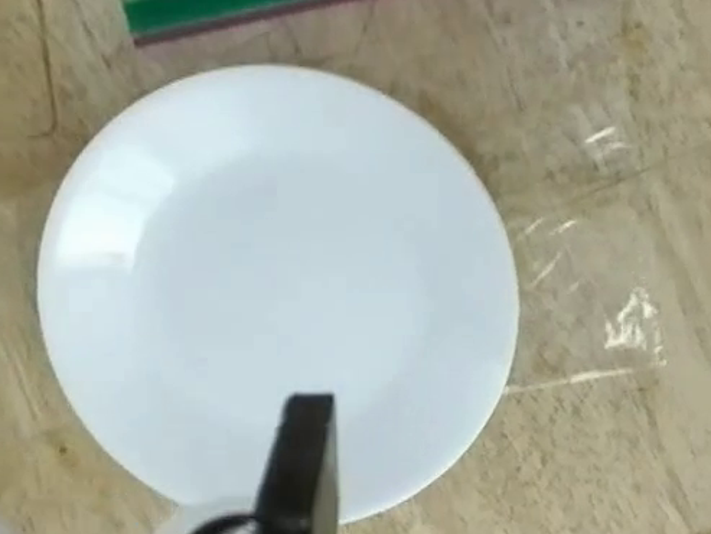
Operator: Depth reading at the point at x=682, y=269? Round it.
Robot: 0.38 meters
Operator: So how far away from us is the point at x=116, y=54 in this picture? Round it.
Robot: 0.38 meters
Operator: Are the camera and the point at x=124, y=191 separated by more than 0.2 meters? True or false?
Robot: true
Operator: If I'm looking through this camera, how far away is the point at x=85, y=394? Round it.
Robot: 0.39 meters
